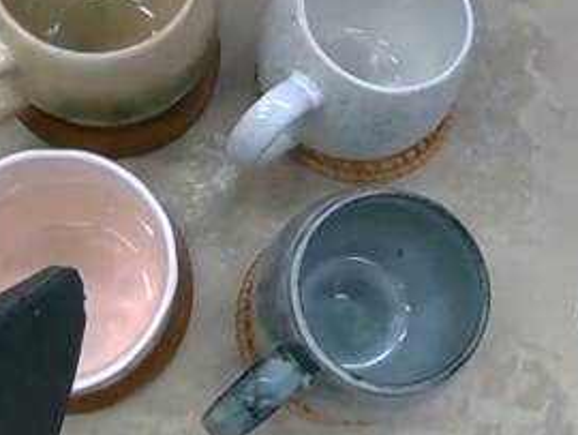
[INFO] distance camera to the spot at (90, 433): 384 millimetres
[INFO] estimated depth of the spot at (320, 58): 340 millimetres
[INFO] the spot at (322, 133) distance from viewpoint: 372 millimetres
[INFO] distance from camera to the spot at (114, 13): 410 millimetres
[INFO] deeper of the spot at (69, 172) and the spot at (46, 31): The spot at (46, 31)
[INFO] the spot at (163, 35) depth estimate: 328 millimetres
